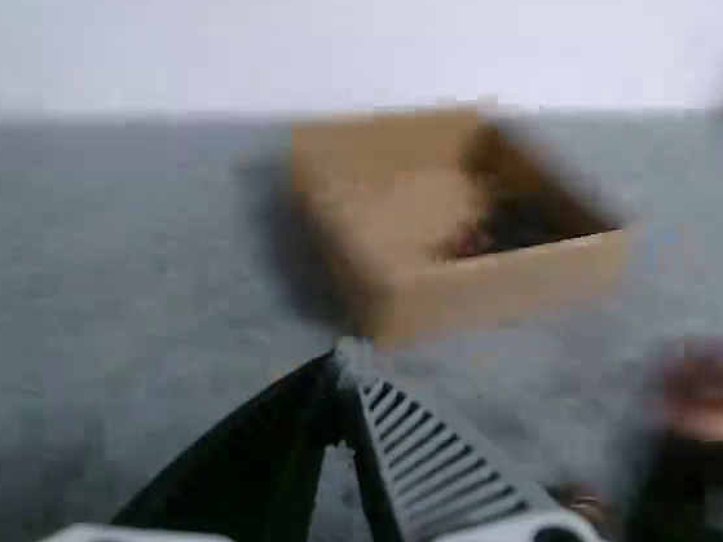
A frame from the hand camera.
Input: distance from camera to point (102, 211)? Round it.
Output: about 35 centimeters
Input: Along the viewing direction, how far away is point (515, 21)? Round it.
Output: about 47 centimeters
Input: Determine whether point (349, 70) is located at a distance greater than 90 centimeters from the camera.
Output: no
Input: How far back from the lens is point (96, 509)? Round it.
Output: about 22 centimeters
